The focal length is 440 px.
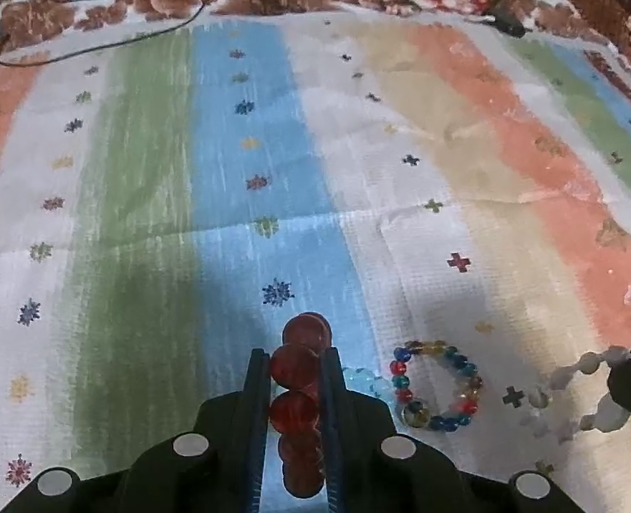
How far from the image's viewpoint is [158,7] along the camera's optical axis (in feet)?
1.963

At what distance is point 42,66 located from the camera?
489 millimetres

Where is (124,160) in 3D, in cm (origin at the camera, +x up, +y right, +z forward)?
(9.1, -18.1, 38.3)

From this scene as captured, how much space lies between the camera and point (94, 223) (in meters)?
0.334

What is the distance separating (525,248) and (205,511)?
0.356m

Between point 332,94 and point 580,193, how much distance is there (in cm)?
29.5

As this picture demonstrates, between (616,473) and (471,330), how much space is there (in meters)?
0.161

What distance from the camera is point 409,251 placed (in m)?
0.340

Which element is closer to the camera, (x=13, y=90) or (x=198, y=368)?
(x=198, y=368)

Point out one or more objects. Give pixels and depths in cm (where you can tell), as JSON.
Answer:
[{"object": "striped bedsheet", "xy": [157, 186], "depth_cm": 36.7}, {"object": "white bead bracelet", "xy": [583, 401]}, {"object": "multicoloured bracelet", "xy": [440, 387]}]

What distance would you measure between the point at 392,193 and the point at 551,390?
209 millimetres

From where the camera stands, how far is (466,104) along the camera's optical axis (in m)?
0.488

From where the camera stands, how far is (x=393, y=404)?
0.269m

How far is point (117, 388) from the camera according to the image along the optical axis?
0.253 meters

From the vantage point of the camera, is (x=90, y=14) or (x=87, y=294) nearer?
(x=87, y=294)

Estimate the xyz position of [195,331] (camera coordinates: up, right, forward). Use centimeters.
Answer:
(-5.1, -8.1, 28.8)

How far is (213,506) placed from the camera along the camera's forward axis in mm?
65

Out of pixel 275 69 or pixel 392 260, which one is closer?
pixel 392 260
